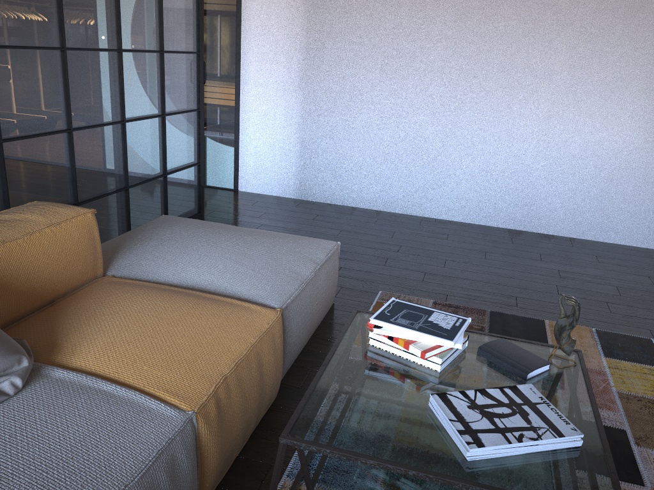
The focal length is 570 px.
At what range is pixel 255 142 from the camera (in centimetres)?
499

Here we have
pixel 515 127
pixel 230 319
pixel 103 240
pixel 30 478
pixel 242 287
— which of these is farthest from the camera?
pixel 515 127

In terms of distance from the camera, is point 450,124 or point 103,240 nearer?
point 103,240

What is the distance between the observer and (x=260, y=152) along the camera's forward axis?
197 inches

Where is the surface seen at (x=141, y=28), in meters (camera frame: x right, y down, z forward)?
(-1.04, -1.24, 3.18)

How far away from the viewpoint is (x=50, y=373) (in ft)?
4.93

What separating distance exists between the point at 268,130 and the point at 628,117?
2.82 metres

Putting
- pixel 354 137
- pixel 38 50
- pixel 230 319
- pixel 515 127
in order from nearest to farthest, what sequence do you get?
pixel 230 319 → pixel 38 50 → pixel 515 127 → pixel 354 137

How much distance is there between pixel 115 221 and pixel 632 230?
3727 millimetres

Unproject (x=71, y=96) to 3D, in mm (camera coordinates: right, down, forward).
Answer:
(-1235, -735, 2735)

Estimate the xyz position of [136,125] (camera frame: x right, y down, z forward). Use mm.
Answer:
(-1103, -714, 3277)

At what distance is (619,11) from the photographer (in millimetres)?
3950

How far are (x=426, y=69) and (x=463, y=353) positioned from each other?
125 inches

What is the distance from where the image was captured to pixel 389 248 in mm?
3931

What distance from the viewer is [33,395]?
1388mm

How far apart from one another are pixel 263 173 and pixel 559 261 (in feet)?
8.45

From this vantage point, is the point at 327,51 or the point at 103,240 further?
the point at 327,51

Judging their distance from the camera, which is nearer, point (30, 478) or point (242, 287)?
point (30, 478)

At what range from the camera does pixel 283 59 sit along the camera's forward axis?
15.4ft

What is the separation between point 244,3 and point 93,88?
220cm

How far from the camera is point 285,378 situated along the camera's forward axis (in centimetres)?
231

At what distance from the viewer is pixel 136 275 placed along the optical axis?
2297mm

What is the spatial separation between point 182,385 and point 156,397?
8 centimetres
